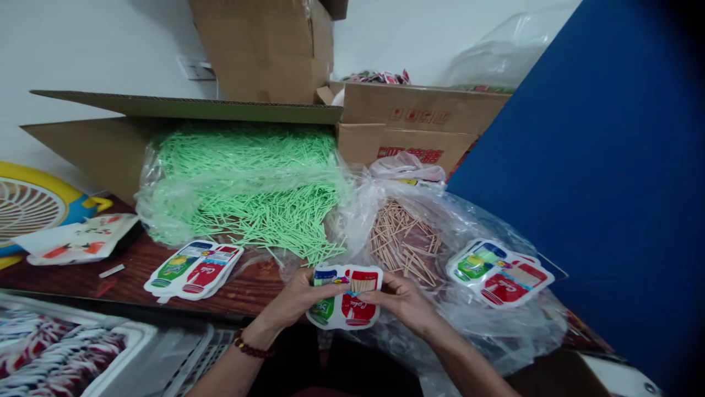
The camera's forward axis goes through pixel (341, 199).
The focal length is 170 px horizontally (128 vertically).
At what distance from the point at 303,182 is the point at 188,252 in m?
0.343

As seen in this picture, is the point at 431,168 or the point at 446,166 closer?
the point at 431,168

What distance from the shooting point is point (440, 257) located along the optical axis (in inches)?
16.65

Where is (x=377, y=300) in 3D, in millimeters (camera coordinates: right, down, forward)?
(51, 190, 245)

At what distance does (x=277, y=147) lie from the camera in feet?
1.743

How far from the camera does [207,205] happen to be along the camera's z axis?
1.573 feet

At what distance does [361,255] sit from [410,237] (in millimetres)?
182

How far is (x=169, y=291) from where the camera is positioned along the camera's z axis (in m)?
0.322

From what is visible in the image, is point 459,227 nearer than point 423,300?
No

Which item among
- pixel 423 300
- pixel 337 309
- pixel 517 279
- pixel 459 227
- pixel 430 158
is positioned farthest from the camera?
pixel 430 158

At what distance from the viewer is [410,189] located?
19.07 inches

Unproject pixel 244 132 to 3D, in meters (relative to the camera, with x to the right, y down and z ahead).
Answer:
(-0.309, -0.286, 0.551)

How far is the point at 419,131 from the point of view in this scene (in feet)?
1.929

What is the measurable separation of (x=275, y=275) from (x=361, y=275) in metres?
0.220

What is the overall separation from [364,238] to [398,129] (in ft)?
1.608

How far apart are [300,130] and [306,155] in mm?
116

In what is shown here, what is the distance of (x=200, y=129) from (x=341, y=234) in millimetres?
602

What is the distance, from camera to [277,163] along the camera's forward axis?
0.515 m

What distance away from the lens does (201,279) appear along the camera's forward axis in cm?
34.1

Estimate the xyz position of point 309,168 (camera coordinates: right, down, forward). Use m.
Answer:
(-0.097, -0.127, 0.525)

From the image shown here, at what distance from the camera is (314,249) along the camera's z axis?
0.420 m

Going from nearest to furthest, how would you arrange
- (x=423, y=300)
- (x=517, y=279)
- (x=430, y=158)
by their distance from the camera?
(x=423, y=300), (x=517, y=279), (x=430, y=158)
